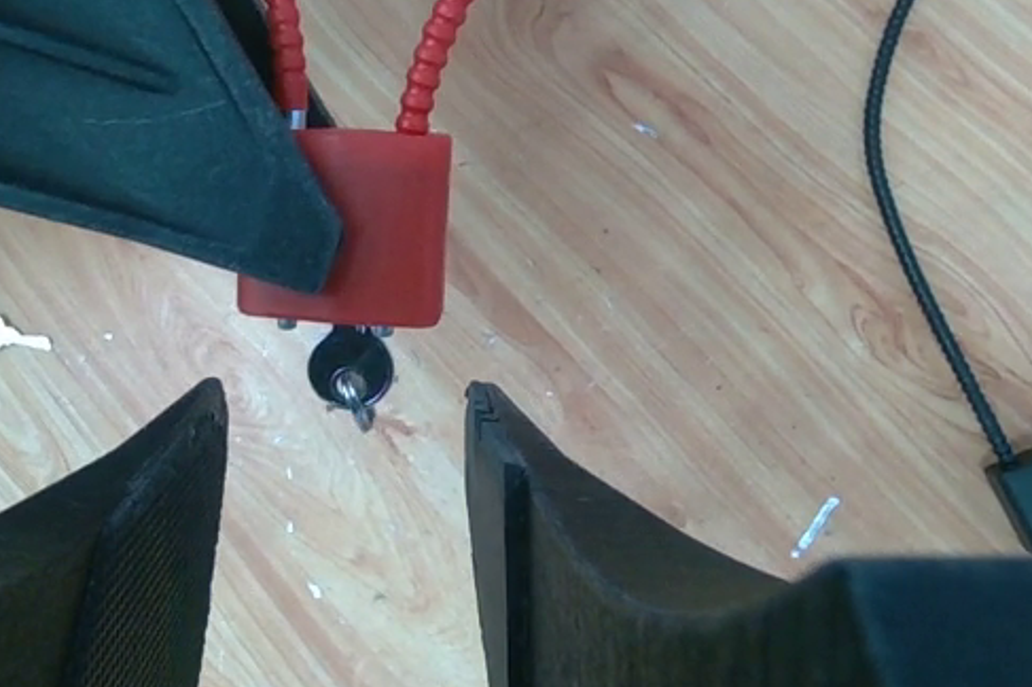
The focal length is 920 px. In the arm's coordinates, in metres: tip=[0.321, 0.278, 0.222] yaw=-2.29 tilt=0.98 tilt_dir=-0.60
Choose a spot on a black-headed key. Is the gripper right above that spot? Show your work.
Black-headed key: pixel (350, 365)
Spot straight below the gripper: (360, 403)
Error right in the picture ≈ -0.002 m
Error up in the picture ≈ 0.006 m
Picture right, in the arm's axes = (cos(yaw), sin(yaw)) = (cos(-2.29), sin(-2.29)) = (-0.659, -0.752)
Picture up, in the arm's axes = (-sin(yaw), cos(yaw)) = (0.752, -0.659)
Move = error right · picture right + error up · picture up = -0.002 · (-0.659, -0.752) + 0.006 · (0.752, -0.659) = (0.006, -0.002) m
Goal = tip + move = (0.321, 0.278) + (0.006, -0.002) = (0.327, 0.276) m
Length of the move = √(0.006² + (-0.002)²) = 0.006 m
Lined up (within 0.02 m)? 0.006 < 0.02, so yes
